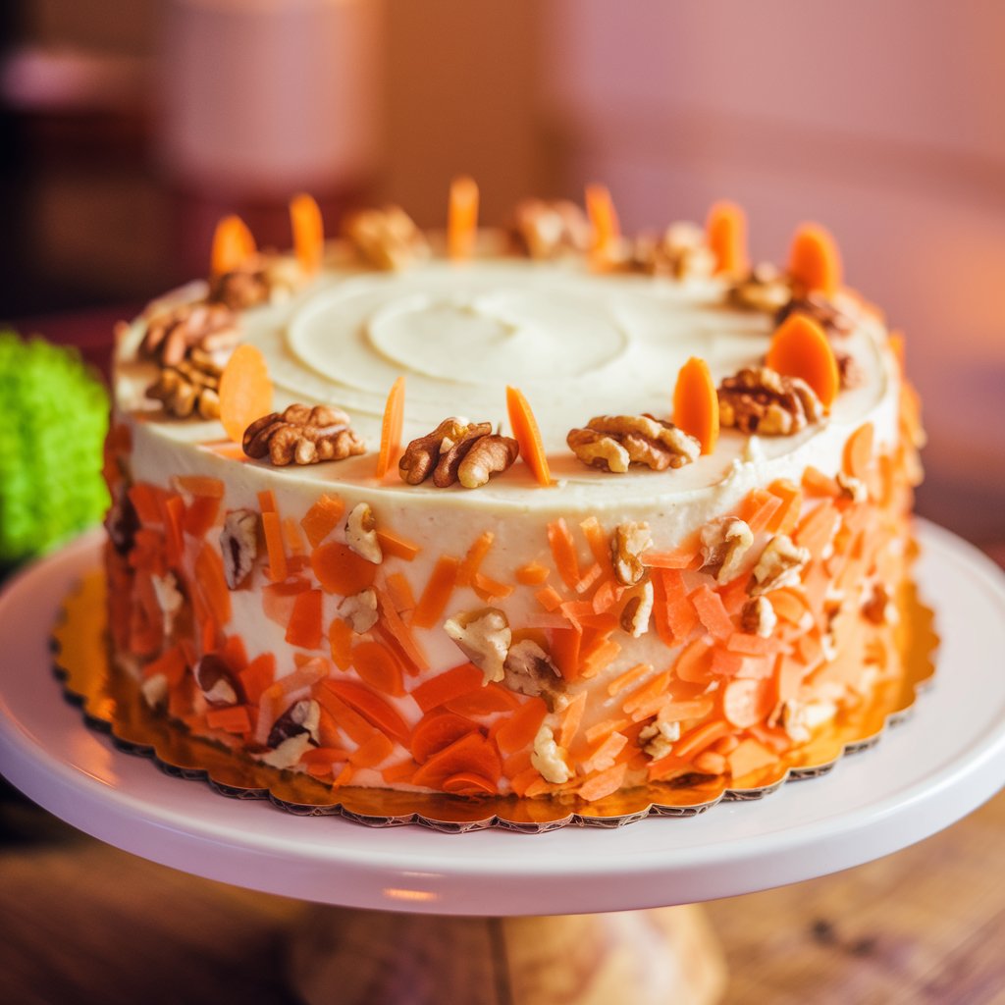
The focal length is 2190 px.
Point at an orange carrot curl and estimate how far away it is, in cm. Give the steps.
Position in the image: (462, 218)
Endpoints: (459, 260), (465, 175)
Span in pixels = √((465 − 459)² + (260 − 175)²) = 85 px
Real span ≈ 3.0 cm
Depth = focal length × real span ÷ span in pixels = 2190 × 3.0 ÷ 85 = 77.3 cm
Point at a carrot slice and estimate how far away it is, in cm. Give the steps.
Position in the image: (528, 434)
Endpoints: (508, 386), (545, 485)
Span in pixels = √((545 − 508)² + (485 − 386)²) = 106 px
Real span ≈ 2.7 cm
Depth = focal length × real span ÷ span in pixels = 2190 × 2.7 ÷ 106 = 55.8 cm
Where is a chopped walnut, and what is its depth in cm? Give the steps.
Position in the image: (632, 444)
Endpoints: (566, 441), (701, 447)
Span in pixels = √((701 − 566)² + (447 − 441)²) = 135 px
Real span ≈ 3.5 cm
Depth = focal length × real span ÷ span in pixels = 2190 × 3.5 ÷ 135 = 56.8 cm
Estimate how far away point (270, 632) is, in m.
0.578
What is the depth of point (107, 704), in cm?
60.8
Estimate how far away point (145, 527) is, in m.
0.607
